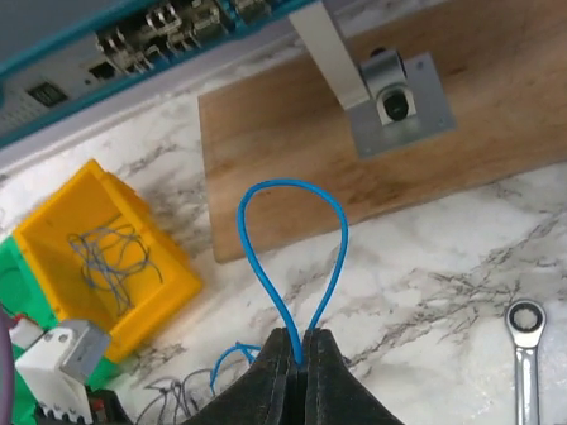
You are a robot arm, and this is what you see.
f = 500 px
**Question:** Tell me if the yellow bin near (95, 200) would slide into a 7.7 cm opening without touching the sides. Reply YES or NO.
**Answer:** NO.

**Question:** Need depth of the small wrench near (525, 316) from the camera. Answer in centimeters.
**Answer:** 42 cm.

